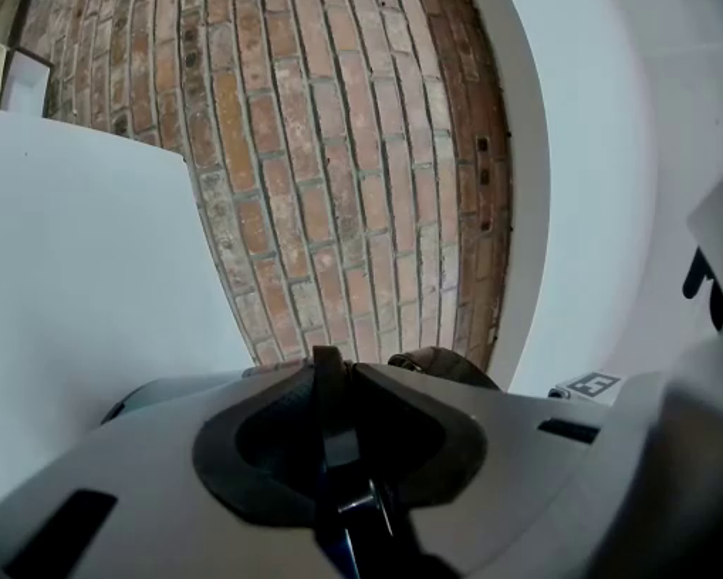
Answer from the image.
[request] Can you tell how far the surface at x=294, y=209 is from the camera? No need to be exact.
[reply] Roughly 0.35 m.
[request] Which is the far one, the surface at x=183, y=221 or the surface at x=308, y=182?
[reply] The surface at x=308, y=182.
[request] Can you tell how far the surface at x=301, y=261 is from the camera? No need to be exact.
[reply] Roughly 0.40 m.
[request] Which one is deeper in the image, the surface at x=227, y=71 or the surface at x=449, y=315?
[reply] The surface at x=449, y=315.
